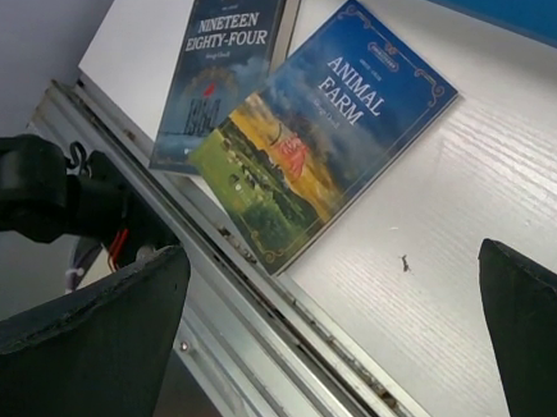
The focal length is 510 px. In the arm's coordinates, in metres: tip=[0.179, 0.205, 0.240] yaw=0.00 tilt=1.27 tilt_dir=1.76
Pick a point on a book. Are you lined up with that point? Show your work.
Book: at (297, 152)
Going straight down, the gripper lands at: (519, 314)
Gap right in the image ≈ -0.159 m
Gap up in the image ≈ 0.140 m
Image right, in the arm's axes = (cos(yaw), sin(yaw)) = (cos(0.00), sin(0.00)) = (1.000, 0.000)
Image up, in the arm's axes = (-sin(yaw), cos(yaw)) = (0.000, 1.000)
Move = gap right × image right + gap up × image up = -0.159 × (1.000, 0.000) + 0.140 × (0.000, 1.000) = (-0.159, 0.140) m
Goal = tip + move = (0.179, 0.205) + (-0.159, 0.140) = (0.020, 0.345) m
Length of the move = √((-0.159)² + 0.140²) = 0.212 m
Lined up (within 0.02 m)? 0.212 ≥ 0.02, so no
